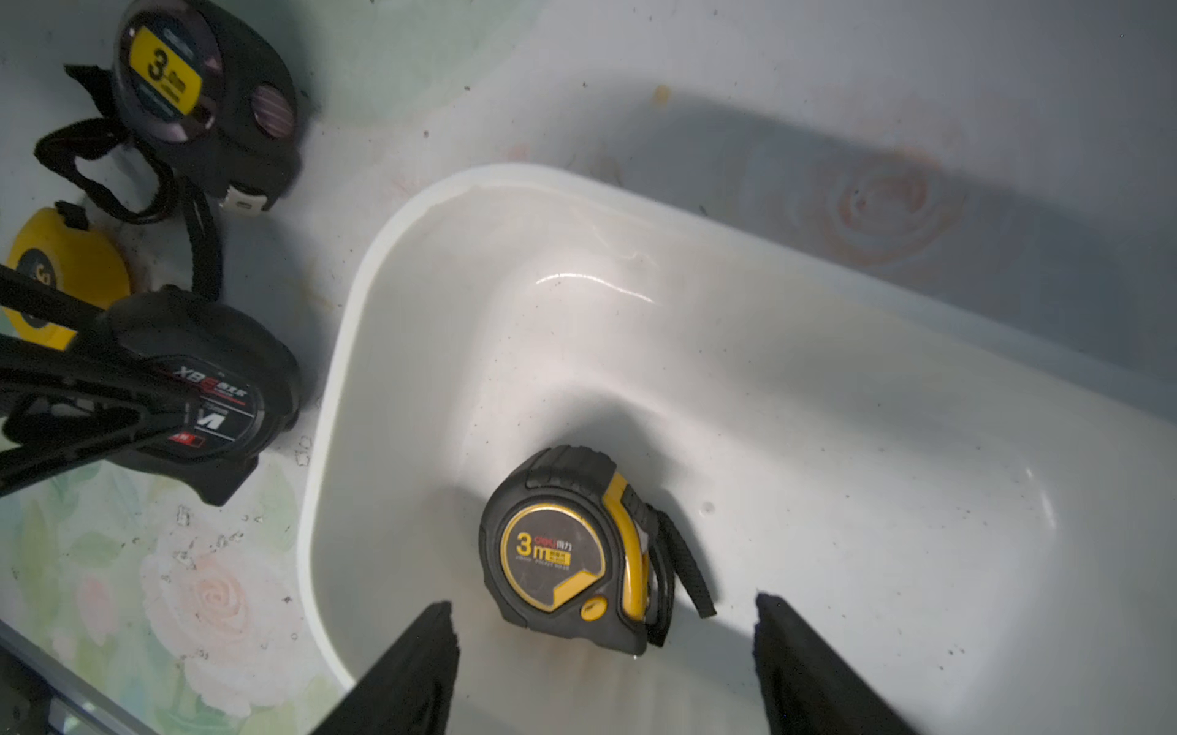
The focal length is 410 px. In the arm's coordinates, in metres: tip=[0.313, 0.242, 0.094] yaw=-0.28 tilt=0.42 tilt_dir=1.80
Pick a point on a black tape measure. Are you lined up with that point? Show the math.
Black tape measure: pixel (268, 373)
Spot straight below the gripper: (621, 524)
Offset right in the image ≈ -0.149 m
Offset up in the image ≈ 0.045 m
Image right, in the arm's axes = (cos(yaw), sin(yaw)) = (cos(-0.28), sin(-0.28)) = (0.961, -0.276)
Image up, in the arm's axes = (-sin(yaw), cos(yaw)) = (0.276, 0.961)
Move = offset right * image right + offset up * image up = -0.149 * (0.961, -0.276) + 0.045 * (0.276, 0.961) = (-0.131, 0.084) m
Target = tip + move = (0.313, 0.242) + (-0.131, 0.084) = (0.182, 0.326) m
Distance to move = sqrt((-0.131)^2 + 0.084^2) = 0.156 m
Lined up (within 0.02 m)? 0.156 >= 0.02, so no
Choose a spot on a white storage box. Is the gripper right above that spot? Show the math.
White storage box: pixel (572, 286)
Spot straight below the gripper: (621, 524)
Offset right in the image ≈ -0.024 m
Offset up in the image ≈ 0.077 m
Image right, in the arm's axes = (cos(yaw), sin(yaw)) = (cos(-0.28), sin(-0.28)) = (0.961, -0.276)
Image up, in the arm's axes = (-sin(yaw), cos(yaw)) = (0.276, 0.961)
Move = offset right * image right + offset up * image up = -0.024 * (0.961, -0.276) + 0.077 * (0.276, 0.961) = (-0.002, 0.081) m
Target = tip + move = (0.313, 0.242) + (-0.002, 0.081) = (0.311, 0.323) m
Distance to move = sqrt((-0.002)^2 + 0.081^2) = 0.081 m
Lined up (within 0.02 m)? 0.081 >= 0.02, so no
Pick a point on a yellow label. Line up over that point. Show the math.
Yellow label: pixel (178, 82)
Spot straight below the gripper: (621, 524)
Offset right in the image ≈ -0.163 m
Offset up in the image ≈ 0.145 m
Image right, in the arm's axes = (cos(yaw), sin(yaw)) = (cos(-0.28), sin(-0.28)) = (0.961, -0.276)
Image up, in the arm's axes = (-sin(yaw), cos(yaw)) = (0.276, 0.961)
Move = offset right * image right + offset up * image up = -0.163 * (0.961, -0.276) + 0.145 * (0.276, 0.961) = (-0.117, 0.184) m
Target = tip + move = (0.313, 0.242) + (-0.117, 0.184) = (0.196, 0.426) m
Distance to move = sqrt((-0.117)^2 + 0.184^2) = 0.218 m
Lined up to begin with (within 0.02 m)? 0.218 >= 0.02, so no
